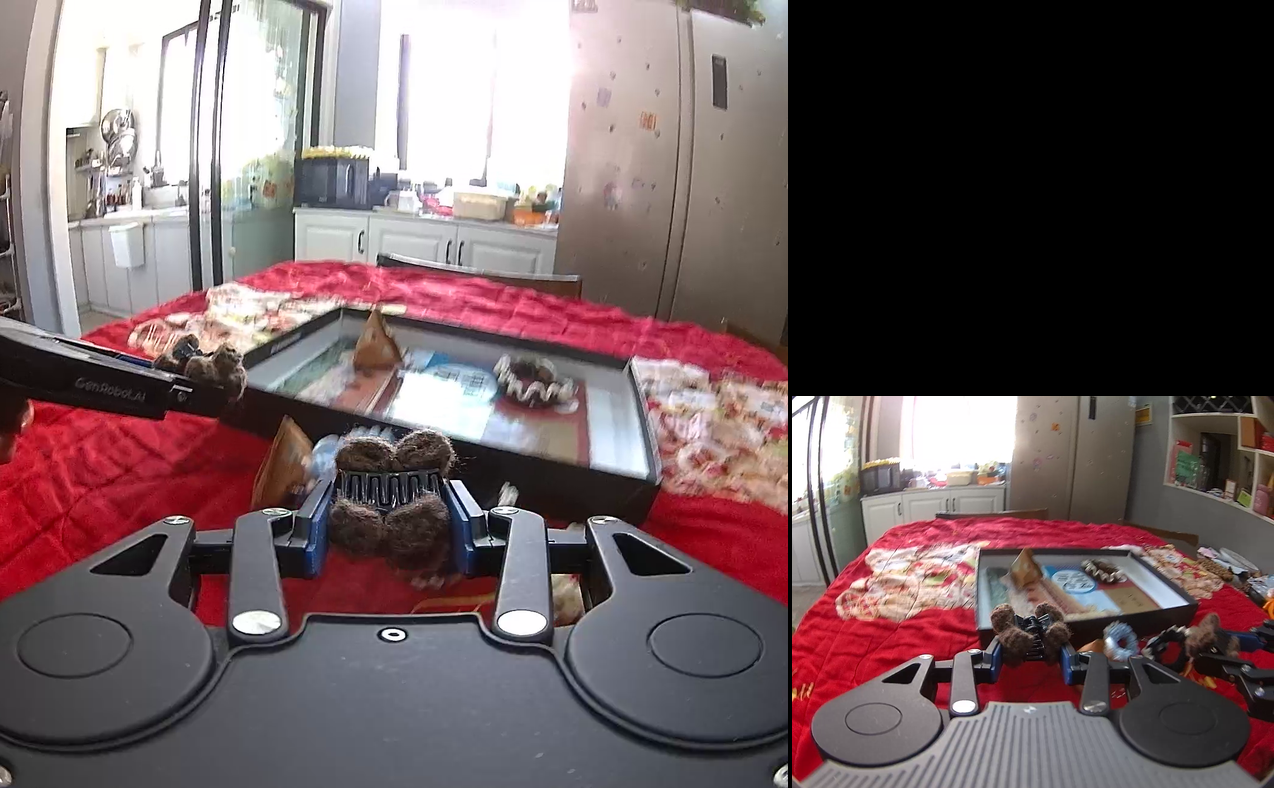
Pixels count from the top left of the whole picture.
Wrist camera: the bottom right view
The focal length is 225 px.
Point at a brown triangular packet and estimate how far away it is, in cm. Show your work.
Location: (1025, 571)
Edges: (1017, 556), (1031, 584)
Size in pixels = sqrt((1031 - 1017)**2 + (584 - 556)**2) = 31 px
Physical size ~ 4.9 cm
Distance from the camera = focal length * physical size / size in pixels = 225 * 4.9 / 31 = 35.6 cm
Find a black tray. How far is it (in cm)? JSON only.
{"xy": [1193, 604], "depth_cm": 26.7}
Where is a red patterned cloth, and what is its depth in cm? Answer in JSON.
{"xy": [891, 613], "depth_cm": 27.3}
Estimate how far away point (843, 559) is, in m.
1.520
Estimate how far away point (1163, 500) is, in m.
1.247
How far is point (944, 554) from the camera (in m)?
0.455
